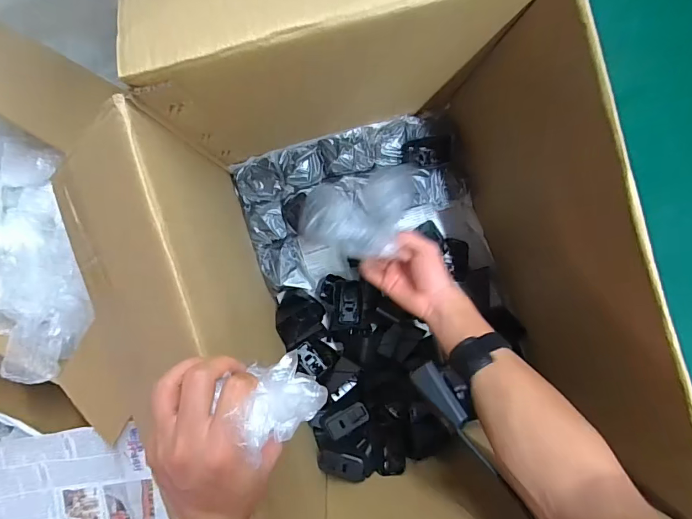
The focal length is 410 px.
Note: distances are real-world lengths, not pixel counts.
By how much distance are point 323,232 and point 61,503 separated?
748 millimetres

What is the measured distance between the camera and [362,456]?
25.04 inches

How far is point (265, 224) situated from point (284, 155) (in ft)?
0.35

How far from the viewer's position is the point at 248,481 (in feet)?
0.93

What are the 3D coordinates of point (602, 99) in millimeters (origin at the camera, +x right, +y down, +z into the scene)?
(196, -123, 315)

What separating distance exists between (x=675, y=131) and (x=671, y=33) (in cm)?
16.1

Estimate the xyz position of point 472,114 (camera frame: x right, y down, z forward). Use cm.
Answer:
(17.6, -20.1, 57.3)

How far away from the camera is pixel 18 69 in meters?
0.71

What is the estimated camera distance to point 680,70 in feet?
2.20

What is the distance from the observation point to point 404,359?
648 millimetres

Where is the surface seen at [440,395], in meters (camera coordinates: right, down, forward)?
(0.101, 0.145, 0.440)

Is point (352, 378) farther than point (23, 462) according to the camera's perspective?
No

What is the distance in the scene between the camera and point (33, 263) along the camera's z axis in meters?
0.76

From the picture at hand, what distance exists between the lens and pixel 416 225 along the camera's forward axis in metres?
0.69

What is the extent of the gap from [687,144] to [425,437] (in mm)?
668

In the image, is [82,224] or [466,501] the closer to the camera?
[82,224]

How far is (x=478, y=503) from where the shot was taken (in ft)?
1.64

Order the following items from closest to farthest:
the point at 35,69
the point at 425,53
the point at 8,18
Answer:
the point at 425,53, the point at 35,69, the point at 8,18

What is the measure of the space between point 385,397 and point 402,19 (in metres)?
0.52

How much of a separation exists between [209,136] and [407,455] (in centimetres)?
52.4

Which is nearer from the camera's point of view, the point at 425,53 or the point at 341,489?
the point at 425,53

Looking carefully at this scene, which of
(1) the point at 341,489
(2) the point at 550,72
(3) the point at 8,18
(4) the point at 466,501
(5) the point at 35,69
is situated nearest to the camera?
(2) the point at 550,72

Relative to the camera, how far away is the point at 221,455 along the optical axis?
0.879 ft
